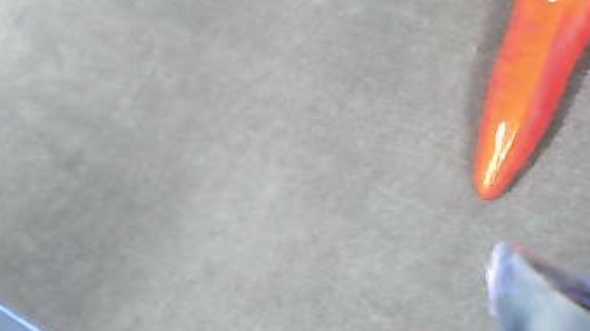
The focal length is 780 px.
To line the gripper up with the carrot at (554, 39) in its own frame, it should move 141 mm right and 20 mm down.
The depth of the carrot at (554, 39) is 339 mm.
